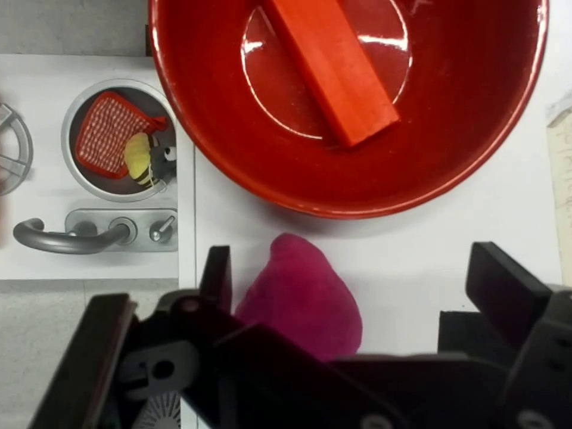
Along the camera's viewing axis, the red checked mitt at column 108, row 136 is 59 cm out.
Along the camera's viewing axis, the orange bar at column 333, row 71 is 21 cm out.
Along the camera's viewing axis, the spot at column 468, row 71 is 21 cm out.
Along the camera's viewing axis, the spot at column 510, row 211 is 24 cm out.
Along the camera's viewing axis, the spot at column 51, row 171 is 58 cm out.
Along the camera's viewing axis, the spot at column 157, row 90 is 58 cm out.
